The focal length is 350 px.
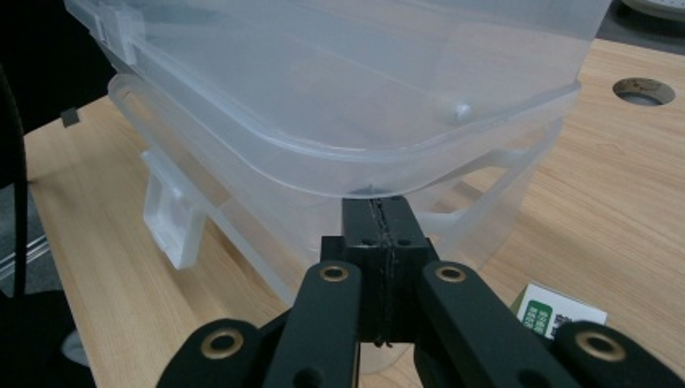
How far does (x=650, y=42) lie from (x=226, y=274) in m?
1.880

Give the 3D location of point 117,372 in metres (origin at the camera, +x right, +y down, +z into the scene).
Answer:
(-0.153, 0.122, 0.237)

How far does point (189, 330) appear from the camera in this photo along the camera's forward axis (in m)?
0.250

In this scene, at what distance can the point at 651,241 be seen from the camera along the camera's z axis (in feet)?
0.791

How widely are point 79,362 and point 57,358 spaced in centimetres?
2.3

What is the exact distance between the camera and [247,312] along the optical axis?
251mm

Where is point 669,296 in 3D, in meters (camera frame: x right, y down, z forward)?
(0.203, 0.064, 0.216)

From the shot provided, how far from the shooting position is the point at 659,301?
215mm

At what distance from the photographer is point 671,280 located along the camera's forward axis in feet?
0.729

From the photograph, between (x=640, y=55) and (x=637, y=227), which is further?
(x=640, y=55)

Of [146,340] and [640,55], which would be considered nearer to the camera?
[146,340]

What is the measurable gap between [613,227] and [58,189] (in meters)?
0.524

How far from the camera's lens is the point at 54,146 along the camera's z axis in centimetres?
44.4

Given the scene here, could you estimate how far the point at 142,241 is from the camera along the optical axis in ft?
1.023

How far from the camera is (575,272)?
235mm

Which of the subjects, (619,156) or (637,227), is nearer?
(637,227)

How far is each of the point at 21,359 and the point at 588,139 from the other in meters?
0.546

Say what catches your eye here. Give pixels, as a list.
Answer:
- green-labelled packet [561, 316]
